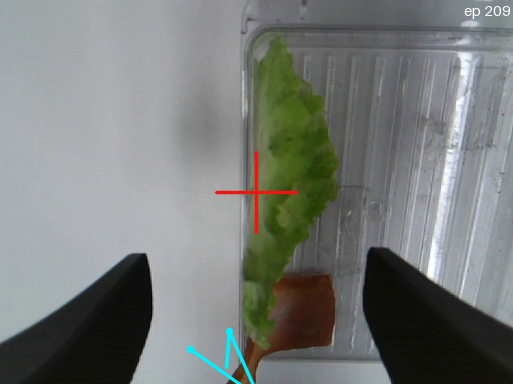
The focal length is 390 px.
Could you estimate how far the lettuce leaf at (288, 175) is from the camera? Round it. 11 centimeters
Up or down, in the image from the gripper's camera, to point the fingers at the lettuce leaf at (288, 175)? Up
